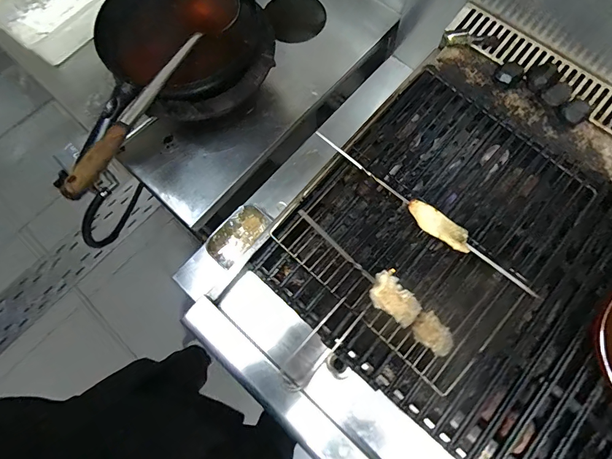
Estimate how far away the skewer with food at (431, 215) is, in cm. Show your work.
Endpoints: (316, 132), (540, 299)
Real size ≈ 38.9 cm
Size in the image = √((540 - 316)² + (299 - 132)²) = 279 px
Focal length ≈ 380 px
Distance from the camera = focal length · real size / size in the image = 380 · 38.9 / 279 = 53.0 cm
